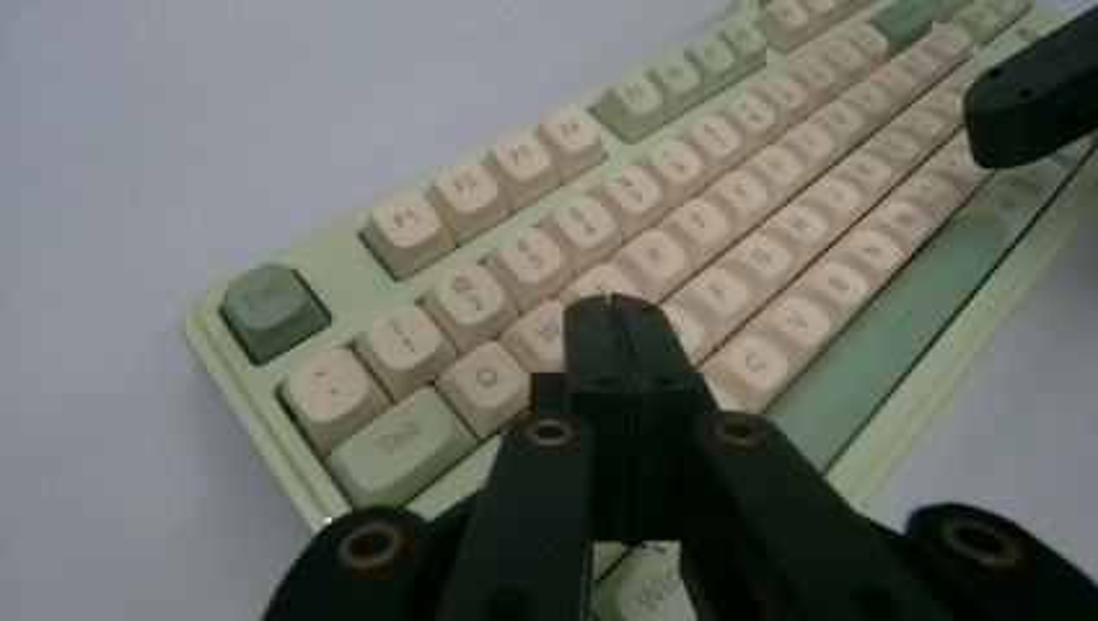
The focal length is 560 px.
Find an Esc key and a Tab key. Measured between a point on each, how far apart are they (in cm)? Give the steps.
Esc key: pixel (270, 309), depth ≈ 12.6 cm
Tab key: pixel (394, 441), depth ≈ 11.8 cm
Gap in the image plane ≈ 4.1 cm
Depth gap = 12.6 - 11.8 = 0.8 cm
Total distance = √(gap in the image plane² + depth gap²) = √(4.1² + 0.8²) = 4.2 cm
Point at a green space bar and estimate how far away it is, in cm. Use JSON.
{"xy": [892, 322], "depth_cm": 14.7}
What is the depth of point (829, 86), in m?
0.198
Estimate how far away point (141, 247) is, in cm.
18.0
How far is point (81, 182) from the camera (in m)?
0.193
